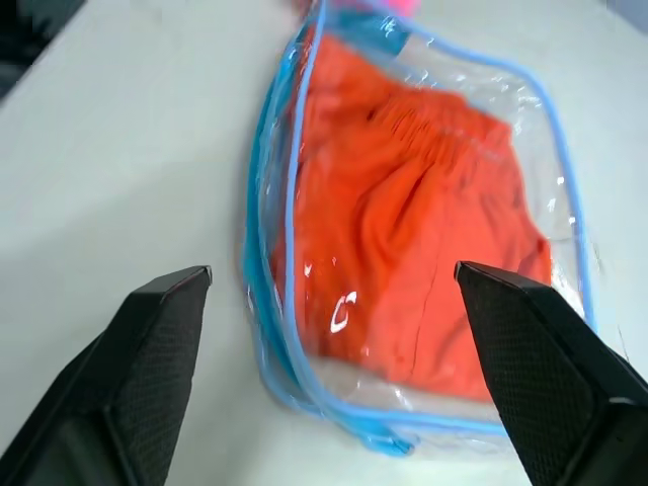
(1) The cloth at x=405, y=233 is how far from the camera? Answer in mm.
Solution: Around 201 millimeters.
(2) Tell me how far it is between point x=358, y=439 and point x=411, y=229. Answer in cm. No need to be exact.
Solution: approx 10 centimeters
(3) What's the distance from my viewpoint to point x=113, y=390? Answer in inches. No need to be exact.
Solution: Depth: 2 inches.
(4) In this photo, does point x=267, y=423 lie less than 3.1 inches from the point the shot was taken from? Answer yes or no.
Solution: no
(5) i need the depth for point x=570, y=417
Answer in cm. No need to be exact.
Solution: Around 6 centimeters.
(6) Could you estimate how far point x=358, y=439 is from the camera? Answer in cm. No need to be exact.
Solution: It's roughly 17 centimeters from the lens.
